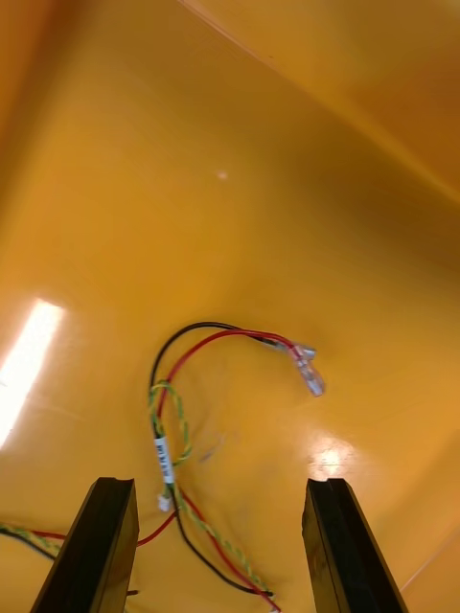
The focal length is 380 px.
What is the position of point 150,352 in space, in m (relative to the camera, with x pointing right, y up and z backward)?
(-0.029, -0.019, -0.153)

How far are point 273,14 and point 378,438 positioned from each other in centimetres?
17.1

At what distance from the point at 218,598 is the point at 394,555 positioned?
0.312 feet

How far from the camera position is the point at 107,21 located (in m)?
0.120

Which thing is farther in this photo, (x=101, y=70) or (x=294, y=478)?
(x=294, y=478)

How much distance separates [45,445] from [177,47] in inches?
6.41

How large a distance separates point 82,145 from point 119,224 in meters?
0.029

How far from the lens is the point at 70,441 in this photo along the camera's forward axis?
162mm

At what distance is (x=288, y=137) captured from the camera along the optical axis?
13.4 cm

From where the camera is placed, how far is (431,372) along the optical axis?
0.167 m

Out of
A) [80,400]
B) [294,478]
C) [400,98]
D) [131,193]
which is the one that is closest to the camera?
[400,98]

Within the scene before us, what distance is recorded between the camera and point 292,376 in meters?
0.162

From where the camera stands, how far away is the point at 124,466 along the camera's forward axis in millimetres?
168

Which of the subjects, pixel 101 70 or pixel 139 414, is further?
pixel 139 414

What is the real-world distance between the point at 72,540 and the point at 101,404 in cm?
7.6

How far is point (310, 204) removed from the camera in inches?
5.58

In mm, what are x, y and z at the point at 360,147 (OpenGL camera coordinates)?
(51, 58, -137)

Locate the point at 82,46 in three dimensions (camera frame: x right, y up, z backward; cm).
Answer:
(-4.5, 8.4, -12.1)

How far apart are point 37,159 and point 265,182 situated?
80mm

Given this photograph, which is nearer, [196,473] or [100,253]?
[100,253]

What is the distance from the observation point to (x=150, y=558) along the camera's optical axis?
7.27 inches

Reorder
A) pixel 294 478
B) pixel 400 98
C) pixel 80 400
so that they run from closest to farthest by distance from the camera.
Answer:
1. pixel 400 98
2. pixel 80 400
3. pixel 294 478

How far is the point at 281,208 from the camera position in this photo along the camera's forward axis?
141mm
